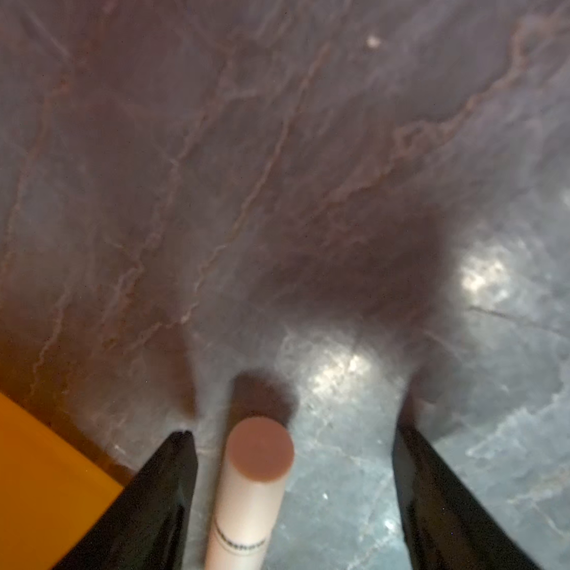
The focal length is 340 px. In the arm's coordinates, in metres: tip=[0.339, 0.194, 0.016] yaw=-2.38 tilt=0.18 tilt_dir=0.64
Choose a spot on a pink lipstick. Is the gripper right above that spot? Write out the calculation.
Pink lipstick: pixel (255, 478)
Where the gripper would land: (292, 453)
Gap right in the picture ≈ -0.007 m
Gap up in the picture ≈ 0.004 m
Picture right, in the arm's axes = (cos(yaw), sin(yaw)) = (cos(-2.38), sin(-2.38)) = (-0.724, -0.690)
Picture up, in the arm's axes = (-sin(yaw), cos(yaw)) = (0.690, -0.724)
Move = gap right × picture right + gap up × picture up = -0.007 × (-0.724, -0.690) + 0.004 × (0.690, -0.724) = (0.008, 0.002) m
Goal = tip + move = (0.339, 0.194) + (0.008, 0.002) = (0.347, 0.196) m
Distance to move = √(0.008² + 0.002²) = 0.008 m
Lined up (within 0.02 m)? 0.008 < 0.02, so yes
